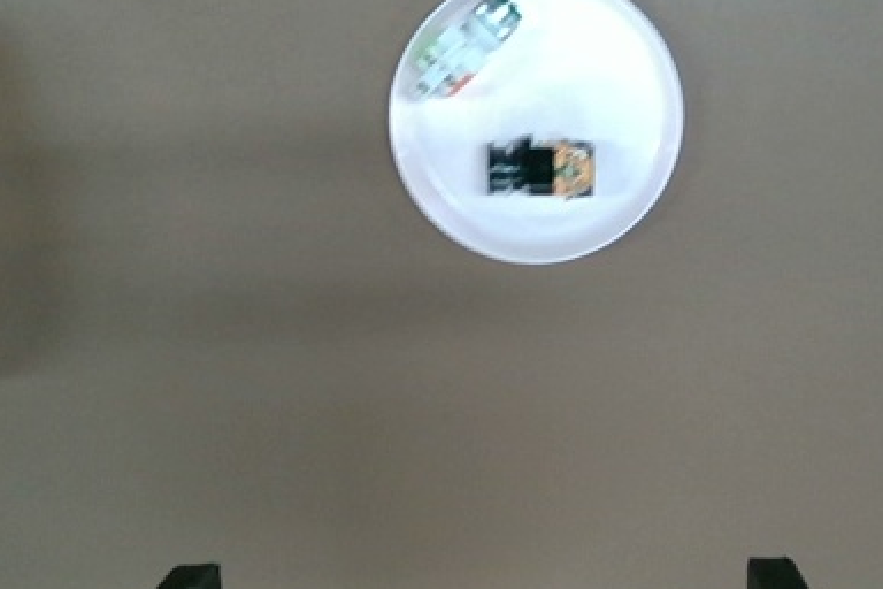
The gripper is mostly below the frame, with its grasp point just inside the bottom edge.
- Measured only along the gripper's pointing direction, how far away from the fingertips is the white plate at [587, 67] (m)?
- 0.419 meters.
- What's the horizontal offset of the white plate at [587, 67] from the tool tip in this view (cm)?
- Right: 4.3 centimeters.
